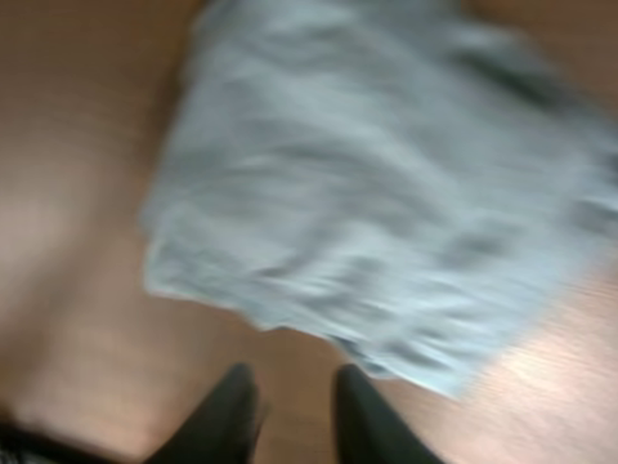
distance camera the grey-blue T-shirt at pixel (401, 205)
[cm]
24.0
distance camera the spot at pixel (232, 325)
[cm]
30.0
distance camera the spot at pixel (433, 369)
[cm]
27.8
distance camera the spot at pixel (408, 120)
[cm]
22.2
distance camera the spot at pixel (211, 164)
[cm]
25.4
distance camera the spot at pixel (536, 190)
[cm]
22.2
